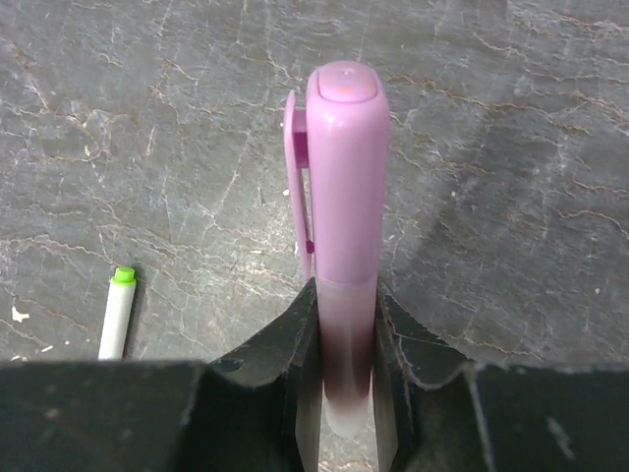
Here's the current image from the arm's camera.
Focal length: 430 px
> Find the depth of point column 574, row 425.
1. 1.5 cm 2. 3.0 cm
2.
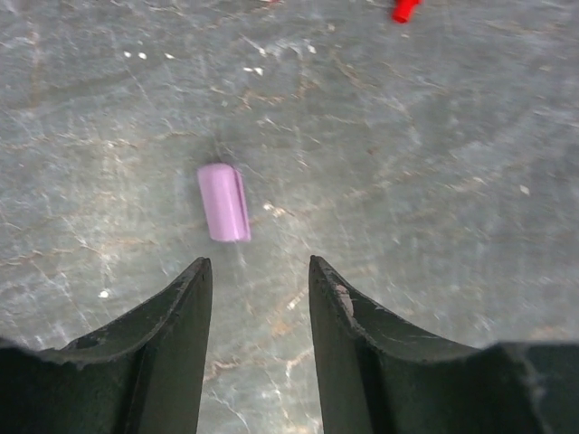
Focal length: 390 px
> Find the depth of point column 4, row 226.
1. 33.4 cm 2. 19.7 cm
2.
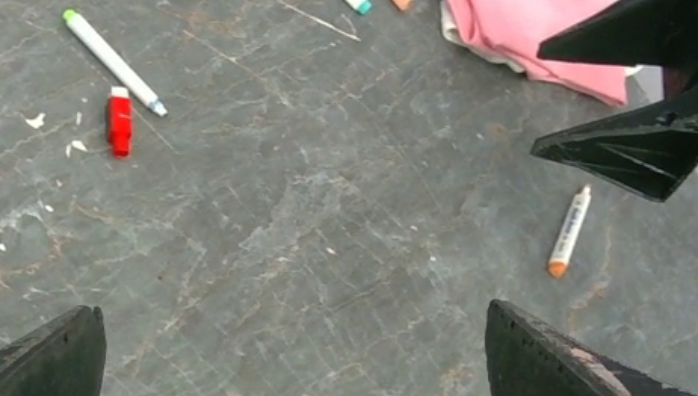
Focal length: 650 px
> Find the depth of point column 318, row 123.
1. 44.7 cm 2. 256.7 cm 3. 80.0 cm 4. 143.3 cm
1.
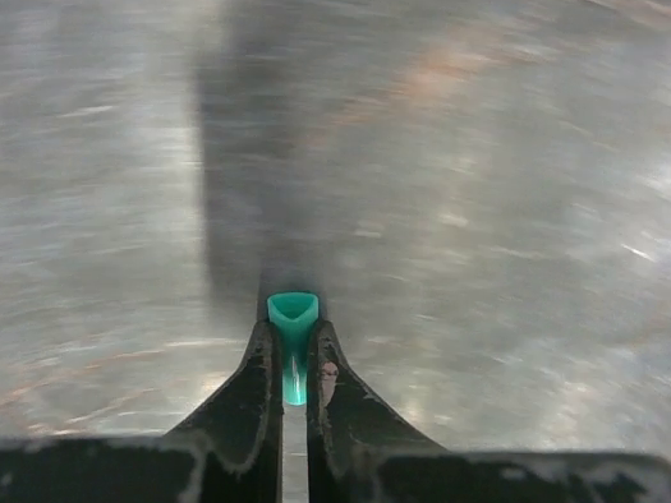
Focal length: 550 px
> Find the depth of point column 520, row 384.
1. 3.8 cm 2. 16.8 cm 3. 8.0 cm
2.
